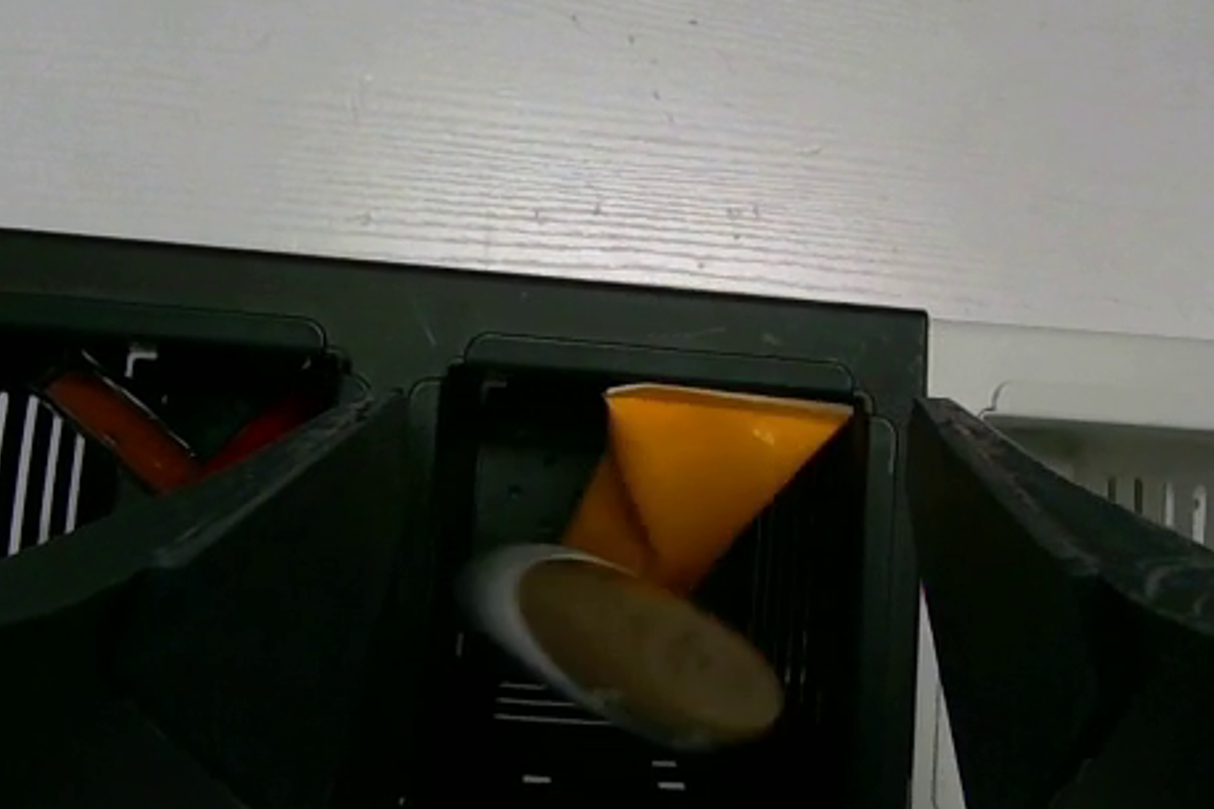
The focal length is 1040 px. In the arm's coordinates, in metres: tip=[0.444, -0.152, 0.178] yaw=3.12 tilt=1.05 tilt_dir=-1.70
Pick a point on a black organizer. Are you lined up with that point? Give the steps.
Black organizer: pixel (483, 797)
Going straight down, the gripper lands at: (622, 428)
Error right in the image ≈ -0.023 m
Error up in the image ≈ -0.064 m
Image right, in the arm's axes = (cos(yaw), sin(yaw)) = (cos(3.12), sin(3.12)) = (-1.000, 0.022)
Image up, in the arm's axes = (-sin(yaw), cos(yaw)) = (-0.022, -1.000)
Move = error right × image right + error up × image up = -0.023 × (-1.000, 0.022) + (-0.064) × (-0.022, -1.000) = (0.024, 0.063) m
Goal = tip + move = (0.444, -0.152) + (0.024, 0.063) = (0.468, -0.089) m
Distance to move = √(0.024² + 0.063²) = 0.067 m
Lined up (within 0.02 m)? 0.067 ≥ 0.02, so no
